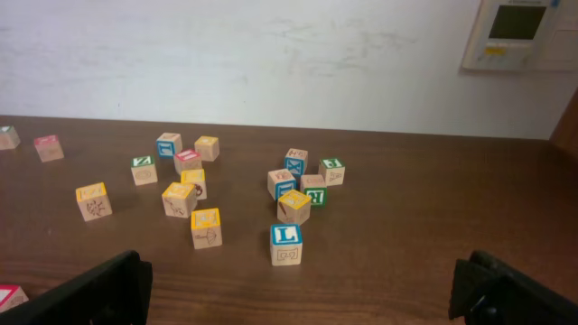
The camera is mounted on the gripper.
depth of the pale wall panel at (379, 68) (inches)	22.9
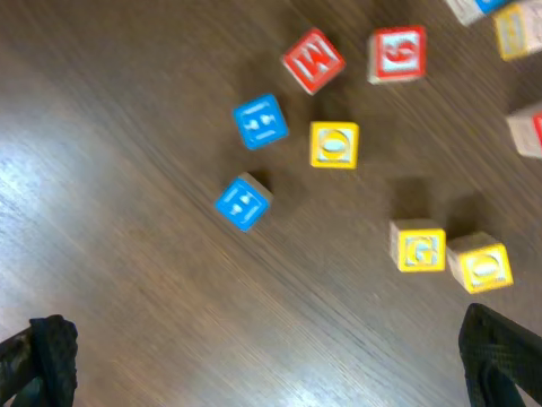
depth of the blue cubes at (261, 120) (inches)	10.0
